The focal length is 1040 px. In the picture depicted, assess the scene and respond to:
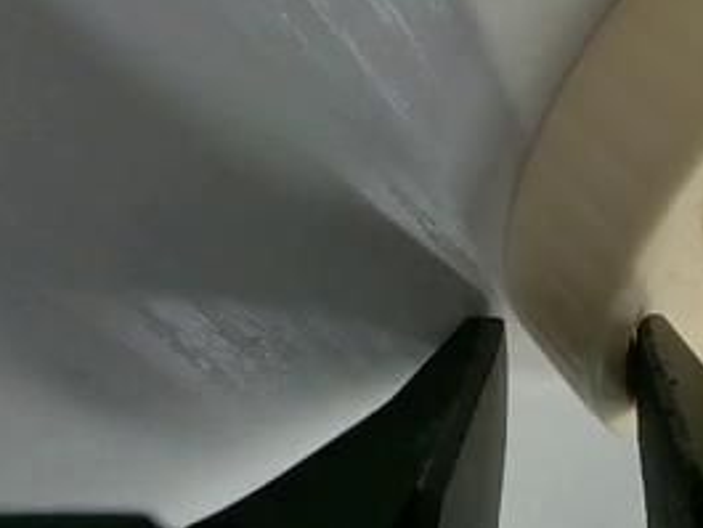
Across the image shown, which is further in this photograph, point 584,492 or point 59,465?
point 584,492

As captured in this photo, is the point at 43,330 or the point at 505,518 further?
the point at 505,518

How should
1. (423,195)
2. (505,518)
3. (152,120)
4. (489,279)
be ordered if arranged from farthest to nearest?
1. (505,518)
2. (489,279)
3. (423,195)
4. (152,120)

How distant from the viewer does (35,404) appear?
0.109 meters

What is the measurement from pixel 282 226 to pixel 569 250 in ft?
0.116

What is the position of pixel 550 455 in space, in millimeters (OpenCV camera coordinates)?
(38, 36, 197)

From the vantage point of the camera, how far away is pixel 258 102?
9.3 cm

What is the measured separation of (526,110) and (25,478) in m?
0.065

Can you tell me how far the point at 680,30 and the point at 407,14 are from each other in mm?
32

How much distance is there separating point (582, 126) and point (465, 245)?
0.85 inches

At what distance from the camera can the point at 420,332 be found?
0.136 meters

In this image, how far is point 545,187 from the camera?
11.9 centimetres

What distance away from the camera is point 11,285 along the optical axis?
0.314 feet

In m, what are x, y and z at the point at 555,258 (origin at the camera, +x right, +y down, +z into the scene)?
(0.025, -0.001, 0.123)

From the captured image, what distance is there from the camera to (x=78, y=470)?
12.1 centimetres

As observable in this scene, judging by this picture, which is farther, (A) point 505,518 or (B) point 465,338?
(A) point 505,518

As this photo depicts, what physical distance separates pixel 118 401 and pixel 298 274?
2.3cm

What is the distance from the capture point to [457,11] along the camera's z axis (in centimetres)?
9.4

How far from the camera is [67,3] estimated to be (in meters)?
0.078

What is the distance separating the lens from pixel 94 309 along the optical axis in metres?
0.103

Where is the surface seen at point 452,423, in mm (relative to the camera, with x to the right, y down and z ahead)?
(10, 15, 102)

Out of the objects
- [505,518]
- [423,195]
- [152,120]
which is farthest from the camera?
[505,518]
